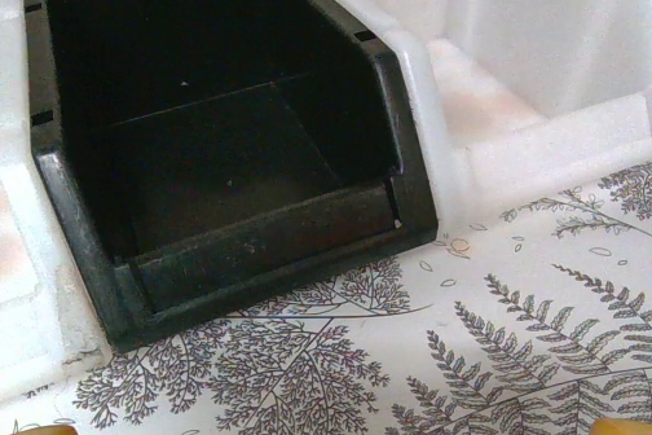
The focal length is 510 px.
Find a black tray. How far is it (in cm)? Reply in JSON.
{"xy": [225, 146], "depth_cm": 26.6}
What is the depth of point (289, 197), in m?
0.238
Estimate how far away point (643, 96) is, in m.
0.204
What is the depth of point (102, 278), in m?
0.160
